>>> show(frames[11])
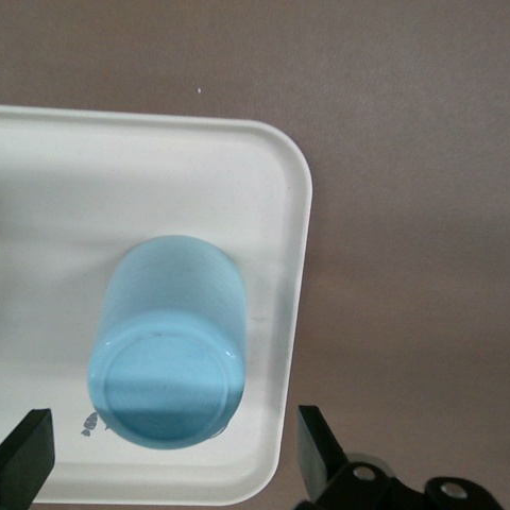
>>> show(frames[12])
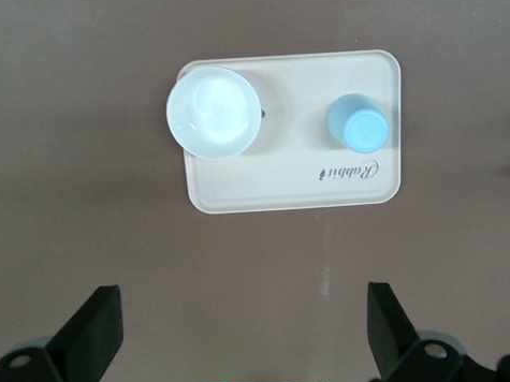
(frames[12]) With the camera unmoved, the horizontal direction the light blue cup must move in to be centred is left.
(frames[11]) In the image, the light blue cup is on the left.
